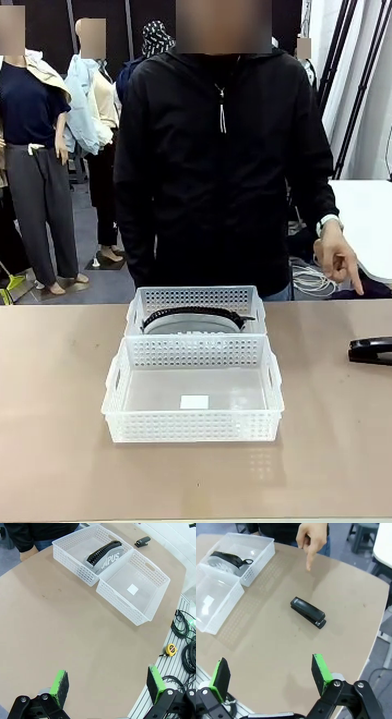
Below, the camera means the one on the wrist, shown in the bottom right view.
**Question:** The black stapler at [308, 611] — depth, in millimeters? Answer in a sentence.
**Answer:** From the lens, the black stapler at [308, 611] is about 404 millimeters away.

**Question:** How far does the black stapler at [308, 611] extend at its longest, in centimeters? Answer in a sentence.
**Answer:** At its longest, the black stapler at [308, 611] measures roughly 11.8 centimeters.

